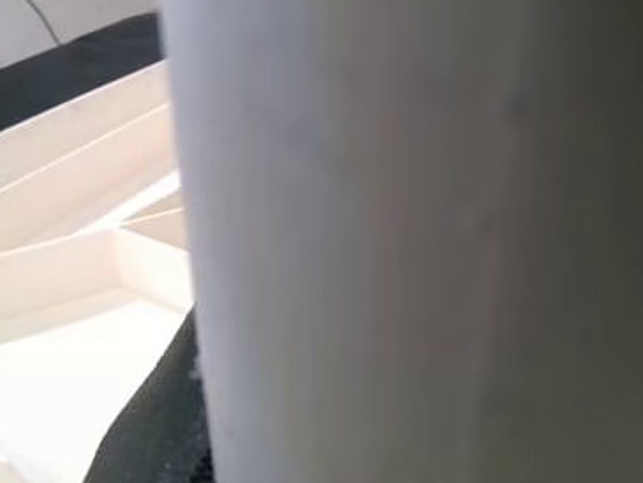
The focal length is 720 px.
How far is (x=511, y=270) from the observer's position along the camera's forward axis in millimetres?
43

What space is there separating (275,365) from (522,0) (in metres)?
0.031

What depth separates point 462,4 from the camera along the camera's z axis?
0.124ft

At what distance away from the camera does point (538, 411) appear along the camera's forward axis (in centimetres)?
4.8

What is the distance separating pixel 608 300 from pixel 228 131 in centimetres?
2.7

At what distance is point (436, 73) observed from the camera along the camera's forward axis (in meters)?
0.040

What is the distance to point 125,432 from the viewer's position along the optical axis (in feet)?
0.225

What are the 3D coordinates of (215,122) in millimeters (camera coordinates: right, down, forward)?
(-7, -8, 50)

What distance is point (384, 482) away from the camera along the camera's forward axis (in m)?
0.054

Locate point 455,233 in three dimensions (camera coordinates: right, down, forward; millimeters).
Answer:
(8, -1, 43)

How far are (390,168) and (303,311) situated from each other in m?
0.013

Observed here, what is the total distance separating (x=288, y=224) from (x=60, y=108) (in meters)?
0.319

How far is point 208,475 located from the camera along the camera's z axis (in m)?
0.063

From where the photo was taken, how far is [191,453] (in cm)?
6.3

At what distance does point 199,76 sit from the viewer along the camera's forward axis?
0.163 ft

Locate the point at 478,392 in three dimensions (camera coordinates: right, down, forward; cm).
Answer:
(1.0, 1.0, 4.8)
